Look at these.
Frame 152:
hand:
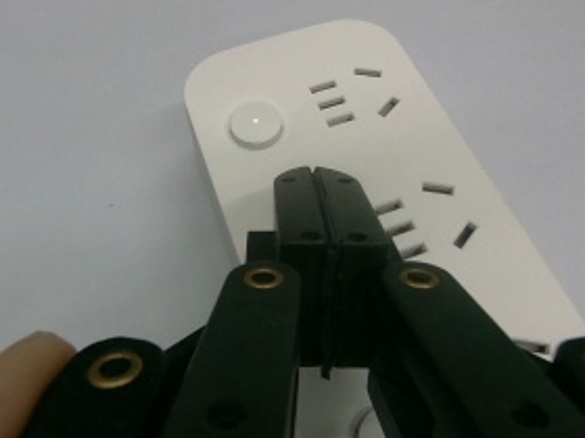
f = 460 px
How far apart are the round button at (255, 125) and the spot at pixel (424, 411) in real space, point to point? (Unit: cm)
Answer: around 8.9 centimeters
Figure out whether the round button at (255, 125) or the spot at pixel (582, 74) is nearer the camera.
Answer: the round button at (255, 125)
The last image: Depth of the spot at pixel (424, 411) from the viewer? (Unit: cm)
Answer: around 6.6 centimeters
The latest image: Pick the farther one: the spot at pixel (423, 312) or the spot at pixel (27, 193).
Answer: the spot at pixel (27, 193)
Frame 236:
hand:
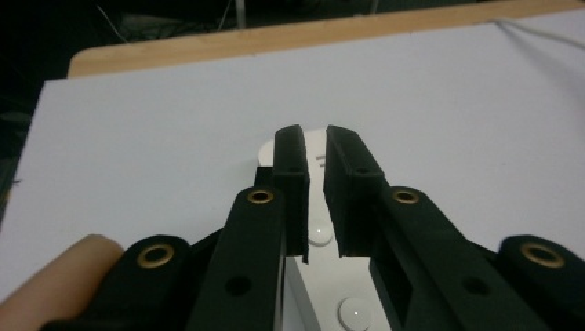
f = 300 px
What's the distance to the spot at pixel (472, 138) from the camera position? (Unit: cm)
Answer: around 25.8 centimeters
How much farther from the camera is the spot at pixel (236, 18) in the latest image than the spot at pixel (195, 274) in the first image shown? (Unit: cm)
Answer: 153.4 centimeters
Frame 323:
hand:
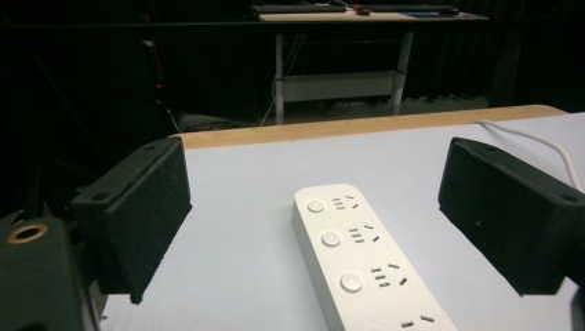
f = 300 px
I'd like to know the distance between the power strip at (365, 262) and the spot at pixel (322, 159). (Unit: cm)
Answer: around 21.5 centimeters
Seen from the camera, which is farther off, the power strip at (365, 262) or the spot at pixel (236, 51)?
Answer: the spot at pixel (236, 51)
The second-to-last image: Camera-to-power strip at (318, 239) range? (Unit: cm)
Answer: around 15.2 centimeters
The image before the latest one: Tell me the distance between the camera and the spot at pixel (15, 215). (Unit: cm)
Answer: around 19.5 centimeters
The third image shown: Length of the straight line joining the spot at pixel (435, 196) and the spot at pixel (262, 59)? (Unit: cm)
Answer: around 181.9 centimeters
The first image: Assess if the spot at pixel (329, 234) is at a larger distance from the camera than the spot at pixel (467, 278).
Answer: no
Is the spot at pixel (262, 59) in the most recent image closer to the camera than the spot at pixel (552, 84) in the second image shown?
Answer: no
